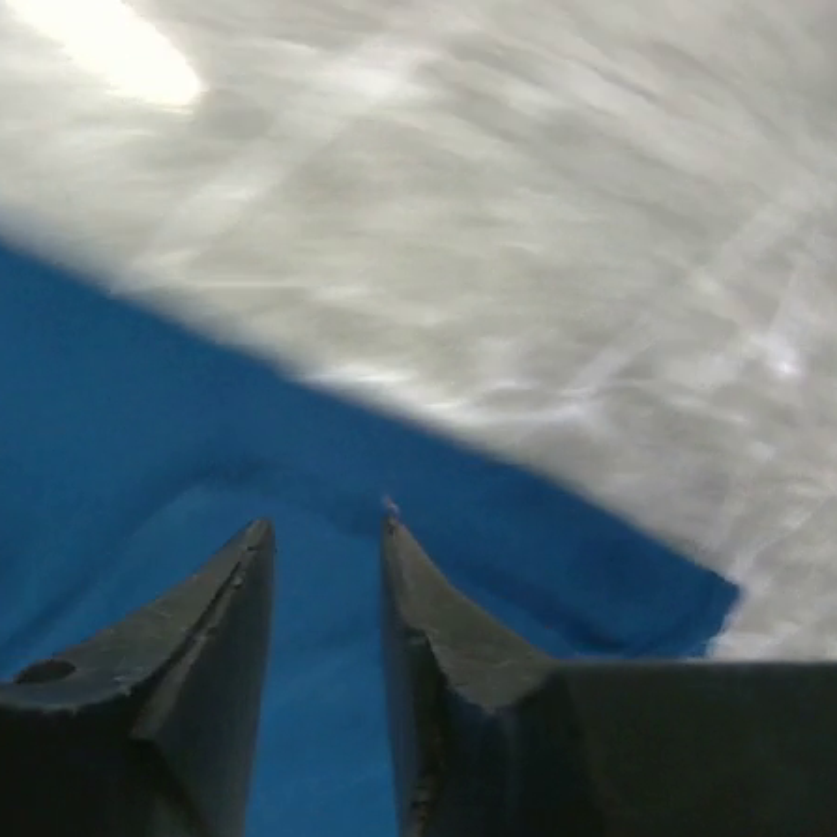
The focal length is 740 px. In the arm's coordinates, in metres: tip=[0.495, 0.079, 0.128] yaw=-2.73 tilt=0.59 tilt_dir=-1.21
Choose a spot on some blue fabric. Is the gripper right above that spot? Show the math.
Blue fabric: at (75, 440)
Going straight down, the gripper lands at: (328, 420)
Offset right in the image ≈ -0.082 m
Offset up in the image ≈ -0.006 m
Image right, in the arm's axes = (cos(yaw), sin(yaw)) = (cos(-2.73), sin(-2.73)) = (-0.916, -0.400)
Image up, in the arm's axes = (-sin(yaw), cos(yaw)) = (0.400, -0.916)
Move = offset right × image right + offset up × image up = -0.082 × (-0.916, -0.400) + (-0.006) × (0.400, -0.916) = (0.073, 0.038) m
New position = tip + move = (0.495, 0.079) + (0.073, 0.038) = (0.568, 0.117) m
Length of the move = √(0.073² + 0.038²) = 0.082 m
Lined up (within 0.02 m)? 0.082 ≥ 0.02, so no
